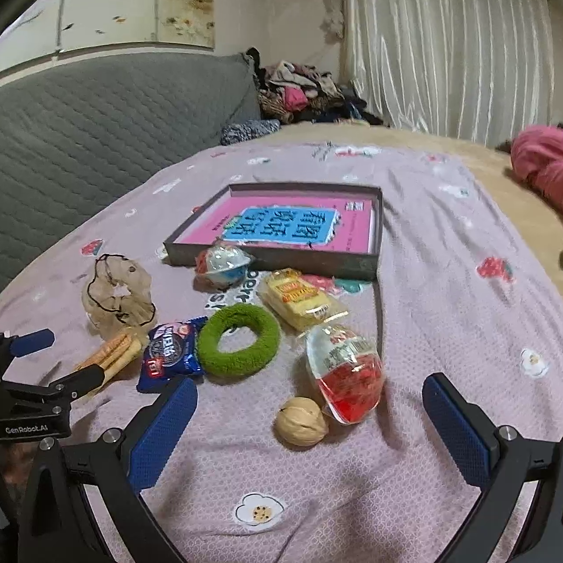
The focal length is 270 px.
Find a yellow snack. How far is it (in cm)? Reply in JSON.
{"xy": [300, 304], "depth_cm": 23.8}
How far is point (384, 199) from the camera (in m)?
0.47
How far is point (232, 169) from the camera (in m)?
0.66
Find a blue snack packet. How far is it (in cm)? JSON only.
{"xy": [170, 352], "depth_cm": 21.1}
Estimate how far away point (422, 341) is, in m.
0.23
